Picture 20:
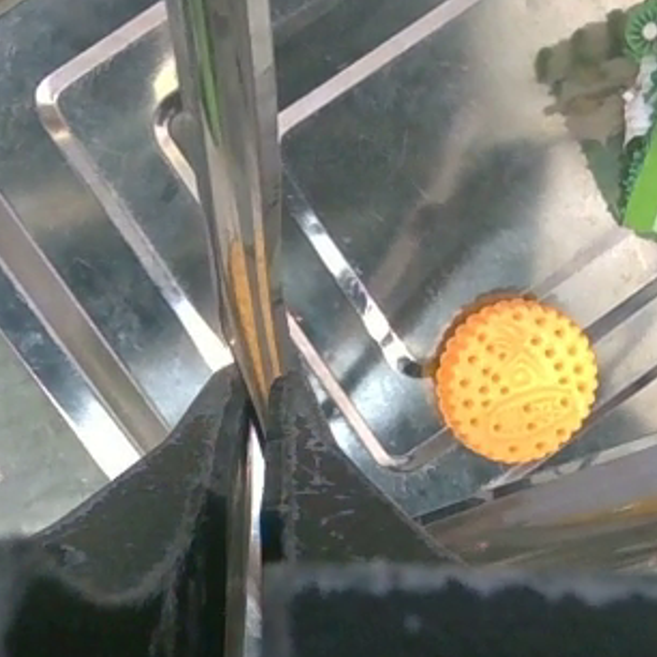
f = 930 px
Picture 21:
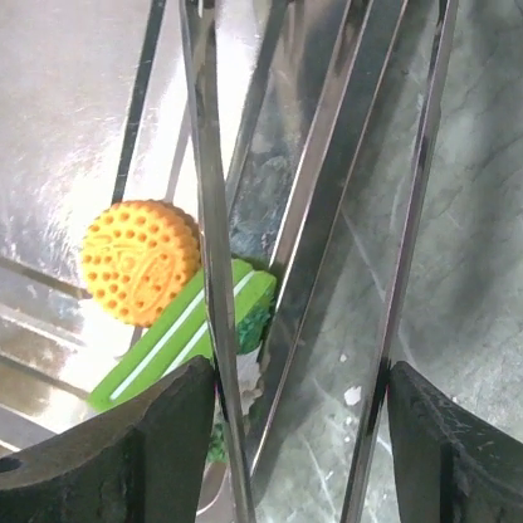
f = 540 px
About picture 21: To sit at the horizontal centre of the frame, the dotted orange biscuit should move right.
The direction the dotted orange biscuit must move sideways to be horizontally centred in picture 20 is left.
